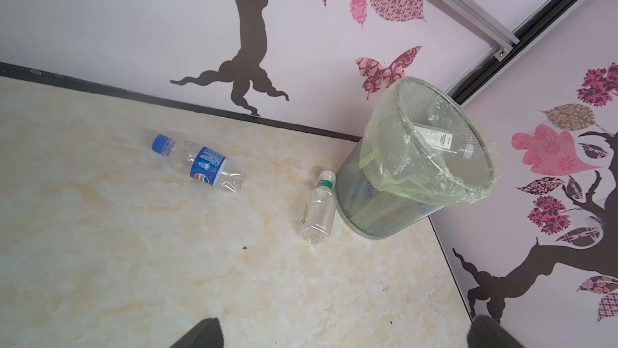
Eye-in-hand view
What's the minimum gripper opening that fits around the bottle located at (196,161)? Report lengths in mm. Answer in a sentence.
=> The estimated width of the bottle located at (196,161) is 54 mm.
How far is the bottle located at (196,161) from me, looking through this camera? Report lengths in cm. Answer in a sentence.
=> From the lens, the bottle located at (196,161) is about 45.5 cm away.
